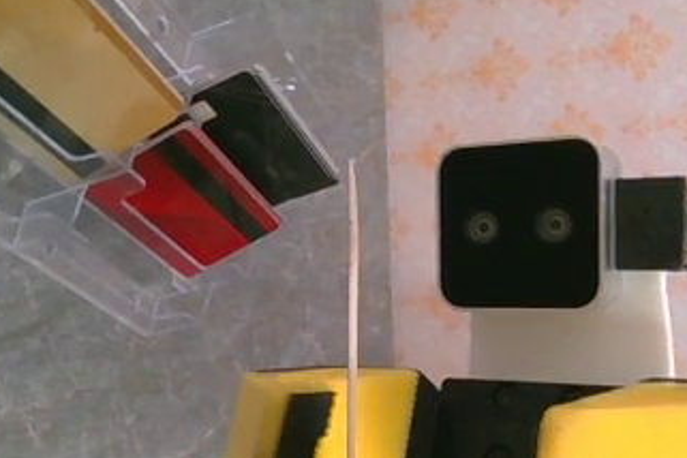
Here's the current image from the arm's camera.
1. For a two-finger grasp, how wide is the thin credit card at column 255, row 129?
Around 1.3 inches.
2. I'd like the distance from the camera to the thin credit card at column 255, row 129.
Around 14.2 inches.
